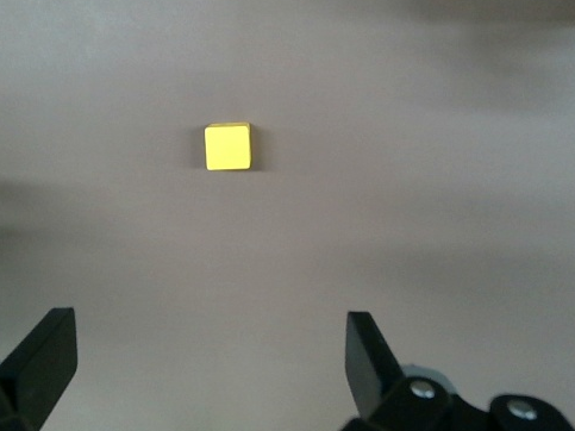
Is the arm lined up on the yellow block, give or take 49 mm? Answer yes or no.
Yes

How far away along the pointing direction is the yellow block from the gripper fingertips?
The yellow block: 369 mm.

